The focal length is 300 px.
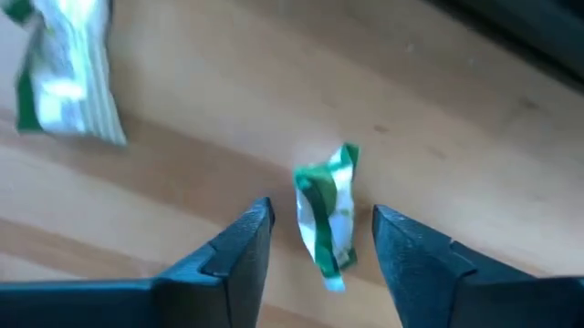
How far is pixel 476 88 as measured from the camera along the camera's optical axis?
0.310 feet

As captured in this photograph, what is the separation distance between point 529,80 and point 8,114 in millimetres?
160

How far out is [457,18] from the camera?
0.282 feet

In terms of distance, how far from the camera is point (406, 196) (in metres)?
0.107

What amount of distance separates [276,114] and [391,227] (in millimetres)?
49

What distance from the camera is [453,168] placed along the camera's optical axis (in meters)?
0.104

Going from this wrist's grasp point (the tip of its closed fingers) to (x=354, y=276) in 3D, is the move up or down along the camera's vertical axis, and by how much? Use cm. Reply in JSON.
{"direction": "down", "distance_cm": 2.6}

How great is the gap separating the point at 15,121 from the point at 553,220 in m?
0.190

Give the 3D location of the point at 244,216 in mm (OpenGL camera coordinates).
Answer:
(-17, -16, -95)

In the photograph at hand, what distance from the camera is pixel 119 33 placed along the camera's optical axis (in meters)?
0.081

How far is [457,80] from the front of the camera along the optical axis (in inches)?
3.66

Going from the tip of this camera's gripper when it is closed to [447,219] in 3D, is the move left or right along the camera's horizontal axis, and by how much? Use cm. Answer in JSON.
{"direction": "right", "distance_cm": 4.7}

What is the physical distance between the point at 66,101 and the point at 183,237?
0.055 meters

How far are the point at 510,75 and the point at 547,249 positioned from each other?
0.256 ft

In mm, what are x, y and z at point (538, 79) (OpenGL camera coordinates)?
(78, 28, -95)

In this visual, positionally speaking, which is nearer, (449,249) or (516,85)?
(449,249)

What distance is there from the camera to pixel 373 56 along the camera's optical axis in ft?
0.290

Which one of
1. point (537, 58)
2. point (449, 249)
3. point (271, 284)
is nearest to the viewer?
point (449, 249)

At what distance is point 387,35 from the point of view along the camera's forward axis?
8.6 centimetres

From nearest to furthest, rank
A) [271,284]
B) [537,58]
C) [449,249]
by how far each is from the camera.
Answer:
[449,249] → [537,58] → [271,284]

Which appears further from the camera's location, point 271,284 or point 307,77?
point 271,284

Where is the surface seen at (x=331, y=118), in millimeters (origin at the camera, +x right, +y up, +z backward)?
(11, 15, -94)

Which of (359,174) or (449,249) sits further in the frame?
(359,174)

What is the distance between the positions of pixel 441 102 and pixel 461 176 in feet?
0.095

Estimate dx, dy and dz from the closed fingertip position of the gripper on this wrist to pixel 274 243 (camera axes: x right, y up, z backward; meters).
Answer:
(-0.019, -0.010, -0.001)

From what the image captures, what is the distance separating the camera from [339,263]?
0.342 feet

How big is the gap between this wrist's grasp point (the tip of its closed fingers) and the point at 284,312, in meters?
0.048
